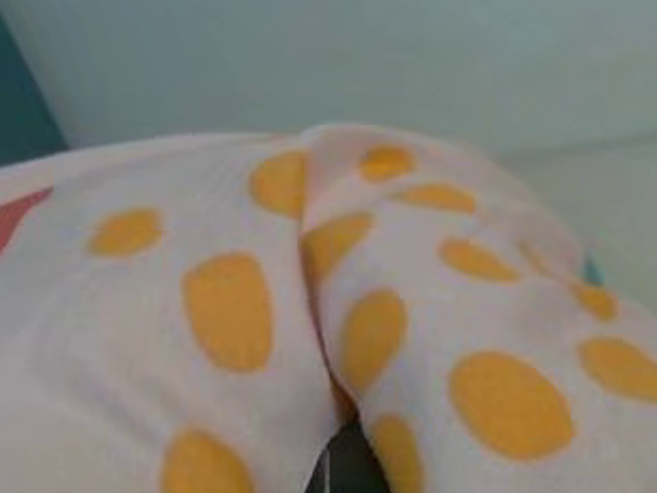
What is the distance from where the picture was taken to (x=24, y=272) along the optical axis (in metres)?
0.122

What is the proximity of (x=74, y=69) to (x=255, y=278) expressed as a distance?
2.657 ft

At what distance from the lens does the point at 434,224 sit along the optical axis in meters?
0.122

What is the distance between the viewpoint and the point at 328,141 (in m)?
0.149

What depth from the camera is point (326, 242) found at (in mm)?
122

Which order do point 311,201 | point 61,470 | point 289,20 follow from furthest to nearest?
1. point 289,20
2. point 311,201
3. point 61,470

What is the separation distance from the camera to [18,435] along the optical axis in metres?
0.097

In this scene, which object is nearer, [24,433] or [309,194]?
[24,433]

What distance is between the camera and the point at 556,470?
0.243 feet

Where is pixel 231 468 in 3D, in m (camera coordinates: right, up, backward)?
(-0.011, -0.025, -0.098)

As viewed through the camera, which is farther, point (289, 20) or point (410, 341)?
point (289, 20)

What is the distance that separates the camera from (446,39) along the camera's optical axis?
2.637 feet

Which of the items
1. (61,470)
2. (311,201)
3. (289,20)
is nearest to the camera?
(61,470)

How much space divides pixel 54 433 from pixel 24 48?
0.836 metres

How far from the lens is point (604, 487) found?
7.3 centimetres

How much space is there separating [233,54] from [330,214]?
0.737m

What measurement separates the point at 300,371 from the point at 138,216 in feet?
0.130

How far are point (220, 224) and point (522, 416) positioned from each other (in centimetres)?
6.2

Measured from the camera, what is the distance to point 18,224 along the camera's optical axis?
0.460ft

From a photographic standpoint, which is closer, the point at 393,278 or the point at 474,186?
the point at 393,278

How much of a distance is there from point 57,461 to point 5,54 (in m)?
0.806

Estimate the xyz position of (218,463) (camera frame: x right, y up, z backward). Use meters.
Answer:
(-0.013, -0.025, -0.098)

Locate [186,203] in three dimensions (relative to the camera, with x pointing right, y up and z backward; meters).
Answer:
(-0.022, 0.006, -0.134)
